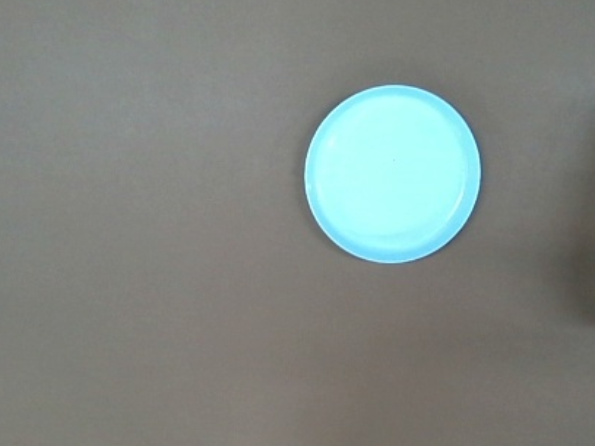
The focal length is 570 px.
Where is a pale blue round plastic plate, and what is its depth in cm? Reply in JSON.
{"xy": [395, 158], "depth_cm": 60.6}
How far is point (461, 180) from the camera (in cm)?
60.5
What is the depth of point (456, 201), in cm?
61.0
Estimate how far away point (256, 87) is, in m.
0.601
